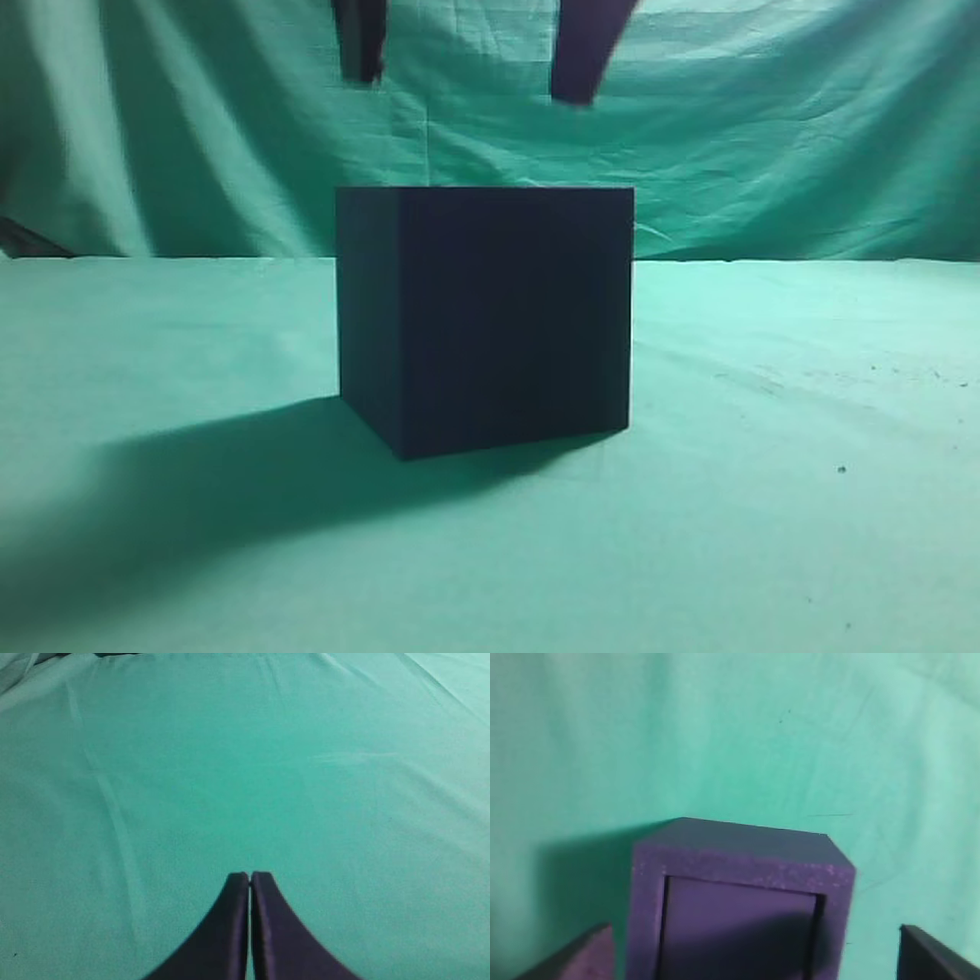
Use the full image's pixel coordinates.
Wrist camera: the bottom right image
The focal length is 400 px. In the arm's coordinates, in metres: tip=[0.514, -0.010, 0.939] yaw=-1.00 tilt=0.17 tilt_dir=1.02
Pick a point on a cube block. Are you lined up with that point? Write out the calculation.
Cube block: pixel (737, 954)
Where the gripper would land: (757, 875)
Offset right in the picture ≈ -0.009 m
Offset up in the picture ≈ -0.034 m
Picture right, in the arm's axes = (cos(yaw), sin(yaw)) = (cos(-1.00), sin(-1.00)) = (0.540, -0.841)
Picture up, in the arm's axes = (-sin(yaw), cos(yaw)) = (0.841, 0.540)
Move = offset right × picture right + offset up × picture up = -0.009 × (0.540, -0.841) + (-0.034) × (0.841, 0.540) = (-0.033, -0.011) m
New position = tip + move = (0.514, -0.010) + (-0.033, -0.011) = (0.481, -0.021) m
Distance to move = √((-0.033)² + (-0.011)²) = 0.035 m
Lined up (within 0.02 m)? 0.035 ≥ 0.02, so no
